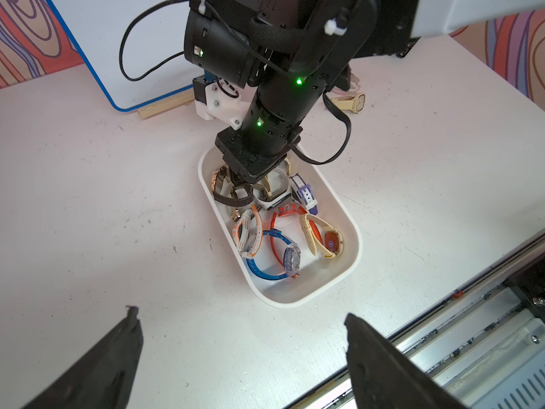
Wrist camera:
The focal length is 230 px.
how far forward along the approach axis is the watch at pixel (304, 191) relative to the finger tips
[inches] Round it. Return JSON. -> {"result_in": 9}
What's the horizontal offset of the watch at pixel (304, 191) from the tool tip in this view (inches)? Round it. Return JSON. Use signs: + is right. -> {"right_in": 4}
